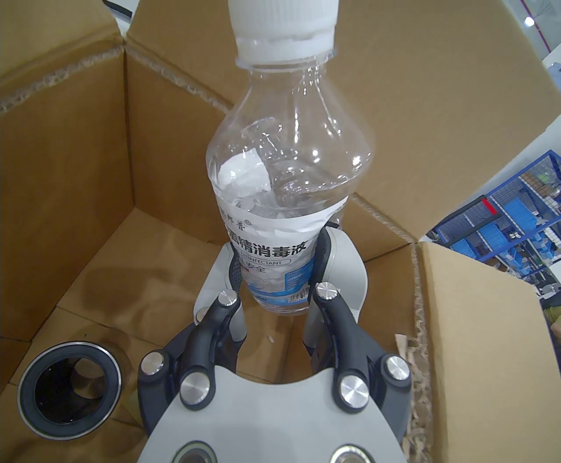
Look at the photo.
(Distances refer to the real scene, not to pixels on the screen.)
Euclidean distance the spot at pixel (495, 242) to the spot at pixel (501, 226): 0.23 m
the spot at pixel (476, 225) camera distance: 2.71 m
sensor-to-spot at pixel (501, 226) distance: 2.53 m
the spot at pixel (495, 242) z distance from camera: 2.52 m
